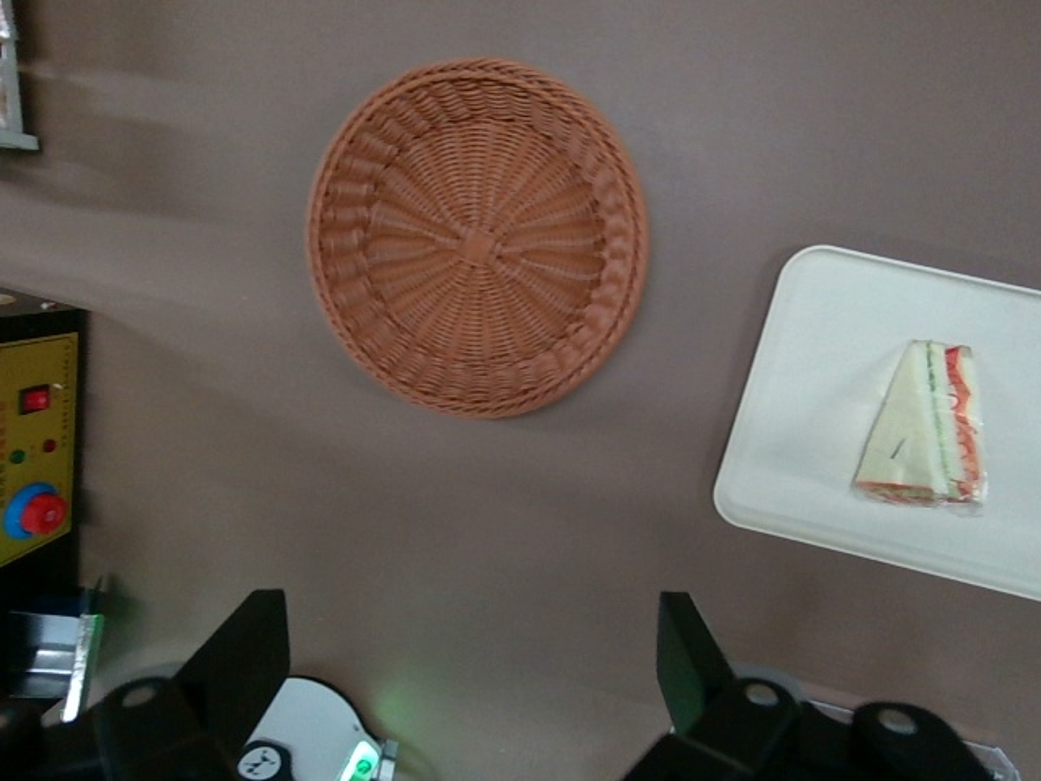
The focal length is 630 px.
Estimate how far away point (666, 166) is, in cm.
54.3
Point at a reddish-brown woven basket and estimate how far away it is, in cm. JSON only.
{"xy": [477, 236], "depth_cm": 56.5}
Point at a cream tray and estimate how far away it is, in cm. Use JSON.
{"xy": [814, 422], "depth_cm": 57.4}
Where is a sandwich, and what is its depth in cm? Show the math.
Location: (926, 425)
Opposite edges: (919, 340), (919, 503)
Span in pixels = 503 − 340 = 163 px
True span ≈ 14.2 cm
Depth = focal length × true span ÷ span in pixels = 630 × 14.2 ÷ 163 = 54.9 cm
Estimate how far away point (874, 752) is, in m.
0.090
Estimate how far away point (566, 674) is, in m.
0.671
